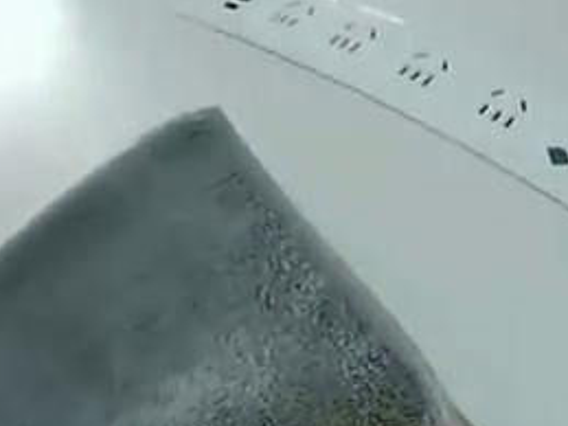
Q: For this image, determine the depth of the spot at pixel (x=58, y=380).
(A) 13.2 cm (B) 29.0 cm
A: (A) 13.2 cm
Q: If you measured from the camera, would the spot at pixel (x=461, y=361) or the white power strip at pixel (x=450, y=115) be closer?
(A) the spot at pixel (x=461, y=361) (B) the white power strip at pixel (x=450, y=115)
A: (A) the spot at pixel (x=461, y=361)
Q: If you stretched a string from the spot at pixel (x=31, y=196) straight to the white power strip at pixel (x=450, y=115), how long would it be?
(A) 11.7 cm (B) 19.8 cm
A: (B) 19.8 cm
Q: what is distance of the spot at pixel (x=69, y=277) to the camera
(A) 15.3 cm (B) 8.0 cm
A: (A) 15.3 cm
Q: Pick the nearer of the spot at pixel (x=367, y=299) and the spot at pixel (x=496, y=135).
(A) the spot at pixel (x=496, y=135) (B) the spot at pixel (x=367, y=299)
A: (B) the spot at pixel (x=367, y=299)
